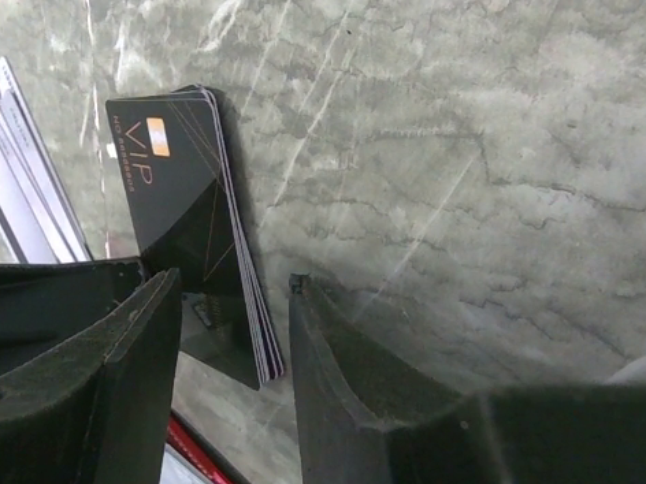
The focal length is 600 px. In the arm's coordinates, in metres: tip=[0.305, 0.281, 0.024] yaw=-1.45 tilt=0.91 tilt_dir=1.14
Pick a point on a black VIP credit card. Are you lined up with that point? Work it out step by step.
Black VIP credit card: at (166, 125)
Spot straight below the gripper: (274, 265)
Gap right in the image ≈ -0.036 m
Gap up in the image ≈ 0.032 m
Image right, in the arm's axes = (cos(yaw), sin(yaw)) = (cos(-1.45), sin(-1.45)) = (0.121, -0.993)
Image up, in the arm's axes = (-sin(yaw), cos(yaw)) = (0.993, 0.121)
Move = gap right × image right + gap up × image up = -0.036 × (0.121, -0.993) + 0.032 × (0.993, 0.121) = (0.027, 0.040) m
New position = tip + move = (0.305, 0.281) + (0.027, 0.040) = (0.332, 0.321) m
Distance to move = √(0.027² + 0.040²) = 0.048 m
Lined up (within 0.02 m)? 0.048 ≥ 0.02, so no
